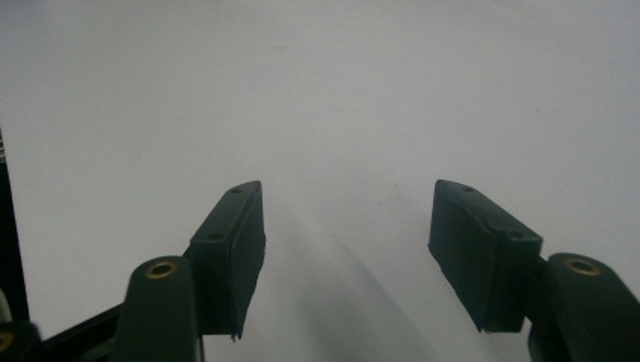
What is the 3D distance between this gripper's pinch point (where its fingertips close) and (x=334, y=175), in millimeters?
49

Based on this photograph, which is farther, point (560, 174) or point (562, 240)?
point (560, 174)

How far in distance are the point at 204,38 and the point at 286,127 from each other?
0.353 ft

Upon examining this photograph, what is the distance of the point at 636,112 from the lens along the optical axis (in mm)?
184

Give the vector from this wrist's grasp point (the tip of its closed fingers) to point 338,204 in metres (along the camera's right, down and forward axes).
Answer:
(0.000, 0.004, 0.039)

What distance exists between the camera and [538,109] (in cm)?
18.6

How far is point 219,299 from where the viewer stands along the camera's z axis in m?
0.067

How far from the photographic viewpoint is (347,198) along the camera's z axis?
15.3 centimetres

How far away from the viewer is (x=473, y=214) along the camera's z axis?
0.255 ft

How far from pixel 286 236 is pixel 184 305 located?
0.088 metres

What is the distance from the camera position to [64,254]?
0.453 ft

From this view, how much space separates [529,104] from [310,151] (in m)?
0.131

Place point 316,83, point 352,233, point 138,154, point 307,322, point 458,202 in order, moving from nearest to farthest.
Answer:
point 458,202, point 307,322, point 352,233, point 138,154, point 316,83

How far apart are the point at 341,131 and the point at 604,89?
0.533ft

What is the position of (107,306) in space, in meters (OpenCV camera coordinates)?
(-0.081, 0.048, 0.125)

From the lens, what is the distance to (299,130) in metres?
0.178

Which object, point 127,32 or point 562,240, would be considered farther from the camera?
point 127,32

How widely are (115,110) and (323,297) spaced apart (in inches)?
6.29

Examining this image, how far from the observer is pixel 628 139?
0.567 feet

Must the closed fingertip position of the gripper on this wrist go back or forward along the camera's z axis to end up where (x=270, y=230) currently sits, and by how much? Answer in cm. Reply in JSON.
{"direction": "forward", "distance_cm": 3.1}

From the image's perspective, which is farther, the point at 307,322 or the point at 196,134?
the point at 196,134

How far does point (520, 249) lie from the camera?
0.065 meters

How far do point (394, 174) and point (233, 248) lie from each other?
0.356 ft

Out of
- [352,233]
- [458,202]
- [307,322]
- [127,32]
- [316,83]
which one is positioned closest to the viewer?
[458,202]

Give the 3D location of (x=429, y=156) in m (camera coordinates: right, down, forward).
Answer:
(0.056, -0.013, 0.167)

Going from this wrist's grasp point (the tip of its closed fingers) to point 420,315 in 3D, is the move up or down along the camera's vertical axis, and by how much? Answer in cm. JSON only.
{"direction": "down", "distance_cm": 4.4}

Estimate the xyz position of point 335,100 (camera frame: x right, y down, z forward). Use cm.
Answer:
(1.0, -4.7, 19.2)
